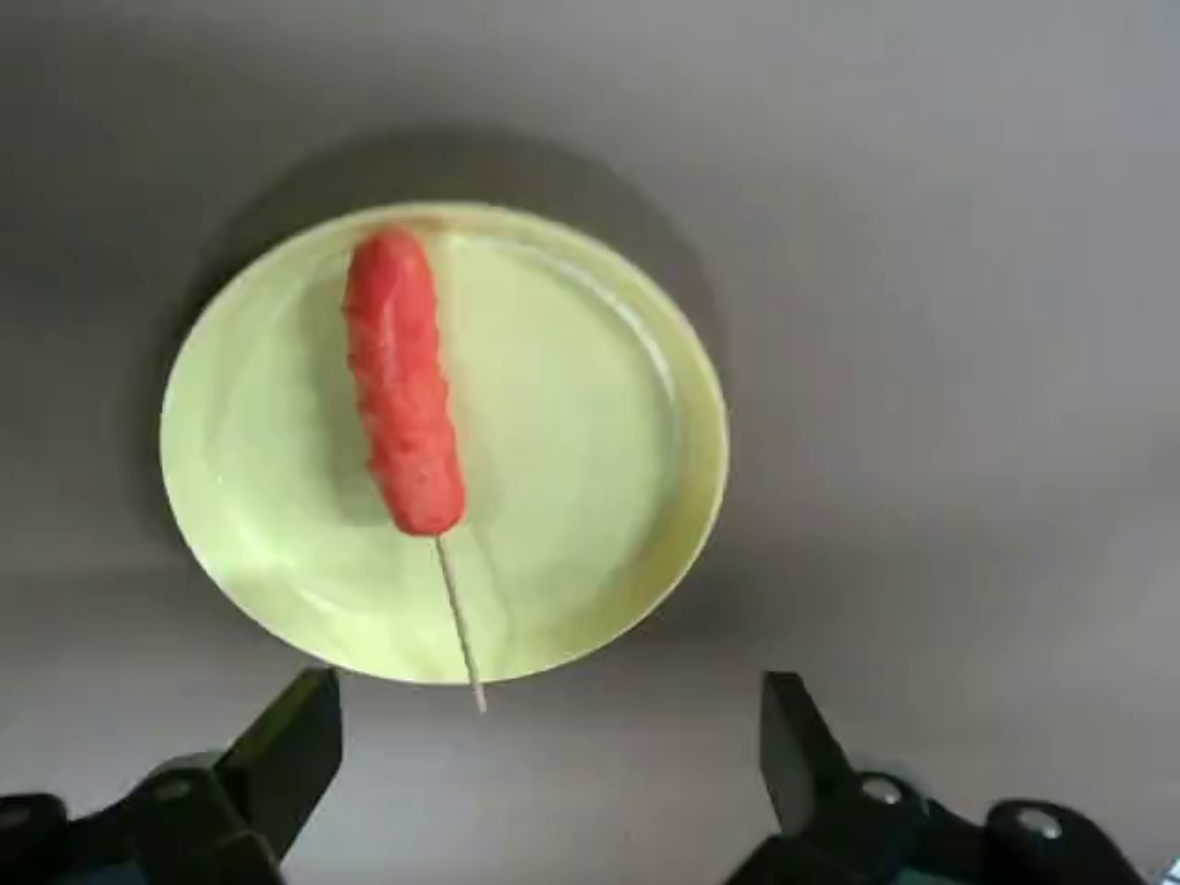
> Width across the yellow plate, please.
Best guess: 18.7 centimeters.
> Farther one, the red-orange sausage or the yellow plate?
The yellow plate is further.
